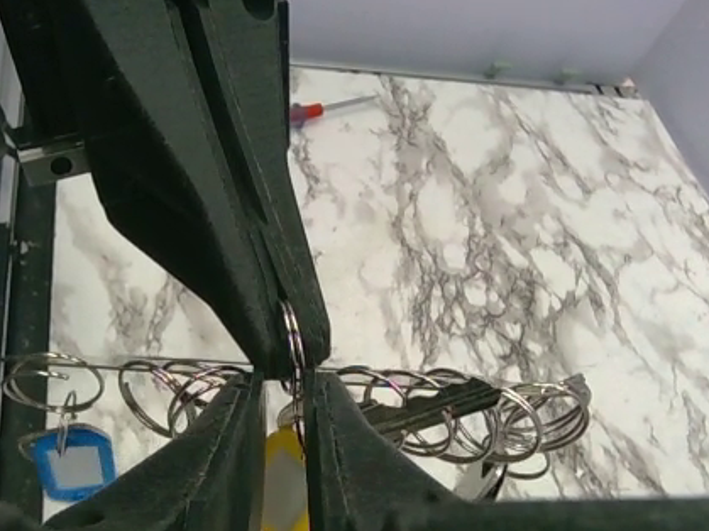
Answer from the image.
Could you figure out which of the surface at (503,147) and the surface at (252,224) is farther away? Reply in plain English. The surface at (503,147) is the farther one.
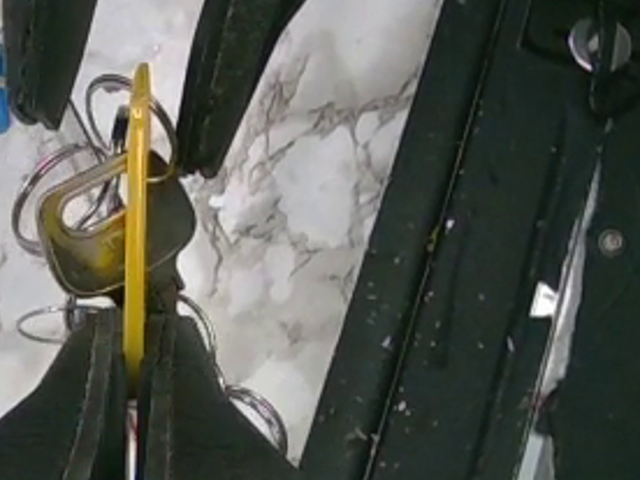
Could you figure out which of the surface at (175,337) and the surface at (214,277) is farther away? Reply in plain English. The surface at (214,277) is the farther one.
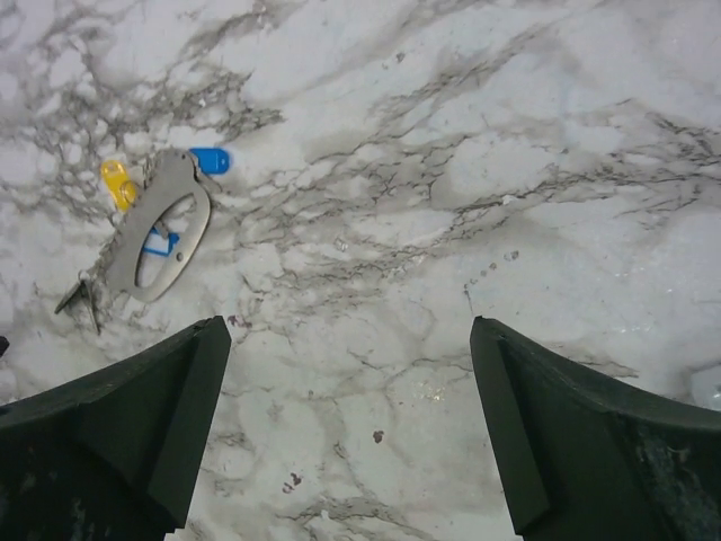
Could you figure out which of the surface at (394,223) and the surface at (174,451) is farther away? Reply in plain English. The surface at (394,223) is the farther one.
